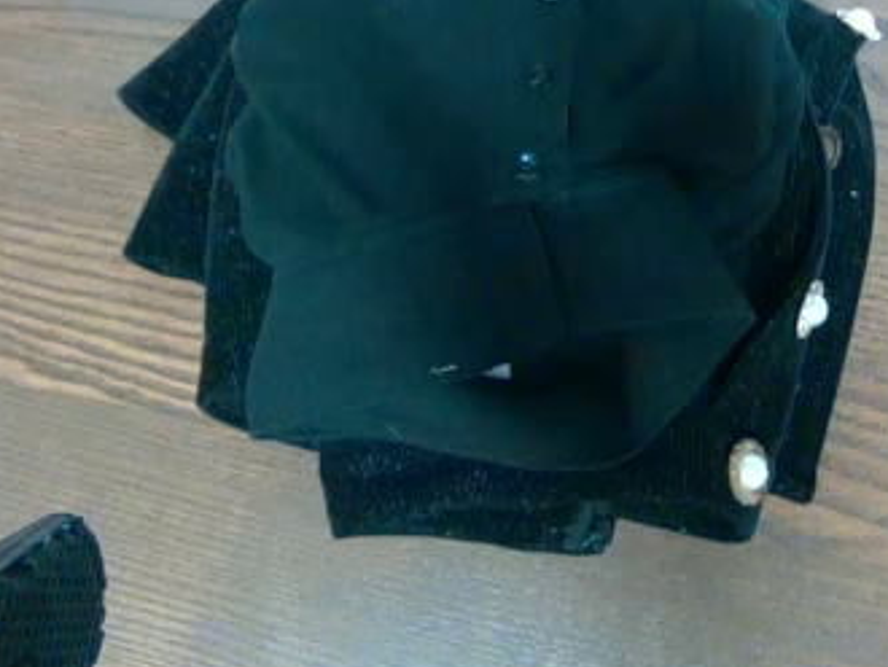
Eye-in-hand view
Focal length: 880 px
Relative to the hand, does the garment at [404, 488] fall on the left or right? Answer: left
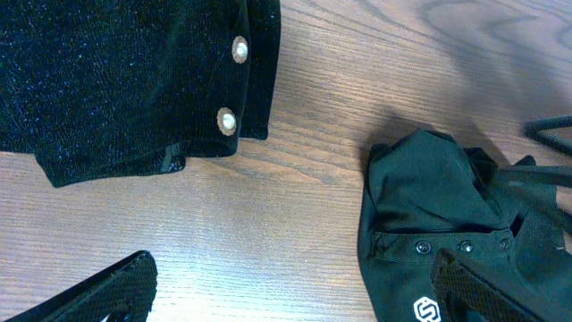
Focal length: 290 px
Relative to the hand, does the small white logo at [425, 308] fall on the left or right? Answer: right
